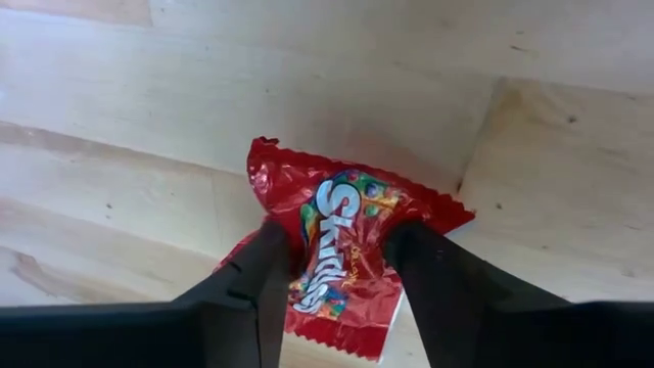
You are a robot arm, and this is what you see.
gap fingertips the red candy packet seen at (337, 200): 21 mm
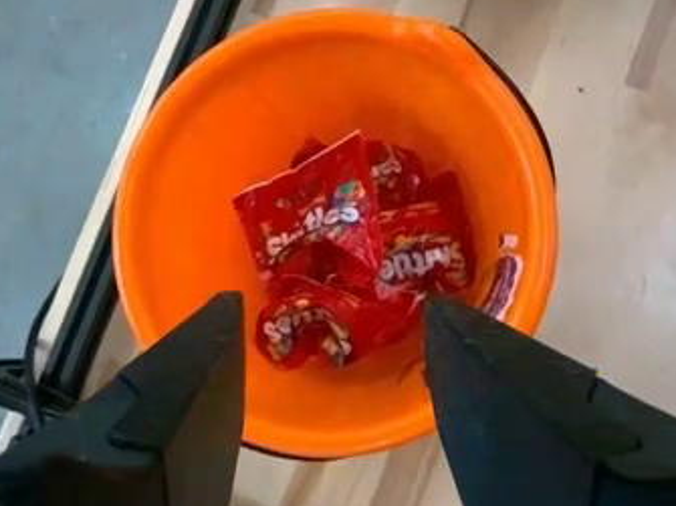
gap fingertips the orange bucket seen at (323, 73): 190 mm
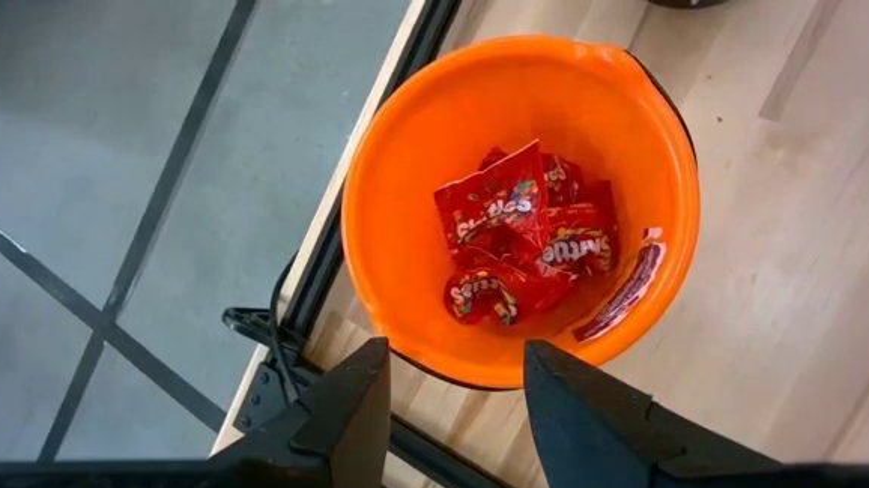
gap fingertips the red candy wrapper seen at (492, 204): 199 mm
